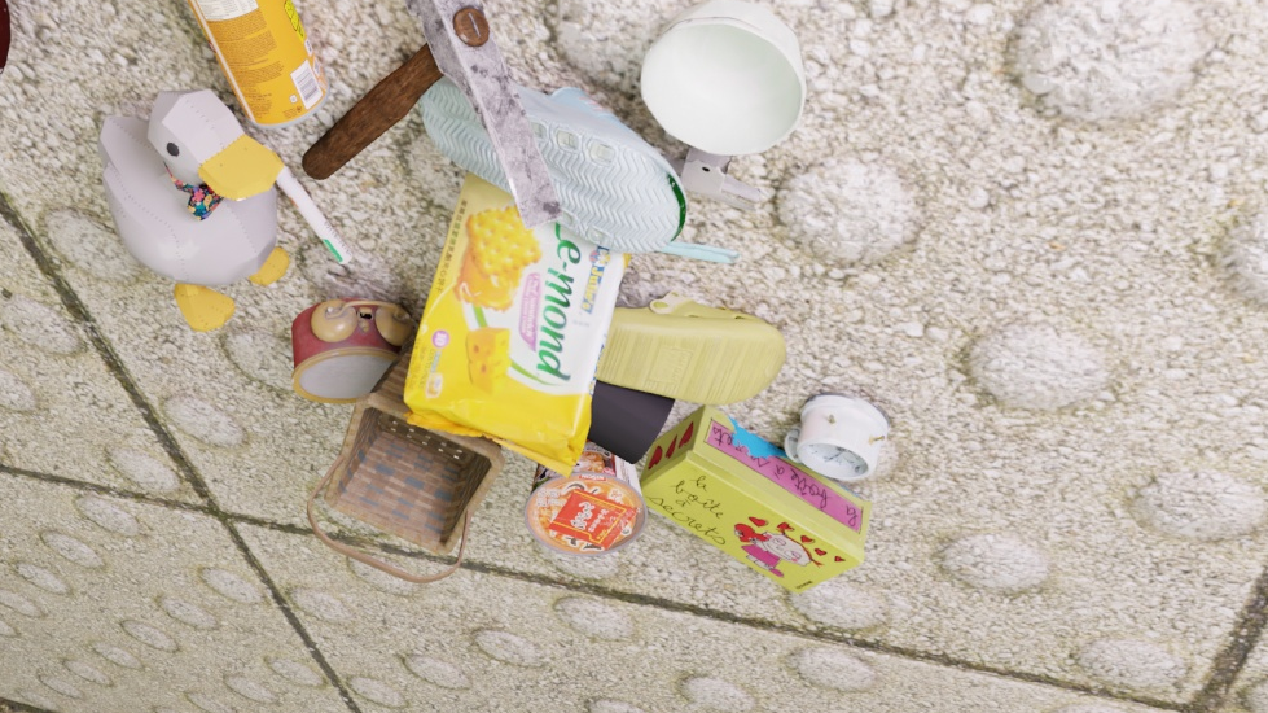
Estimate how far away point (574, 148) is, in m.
0.904
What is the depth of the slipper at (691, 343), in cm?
106.8
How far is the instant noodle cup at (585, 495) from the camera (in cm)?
123.2
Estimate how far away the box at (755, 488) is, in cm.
123.9
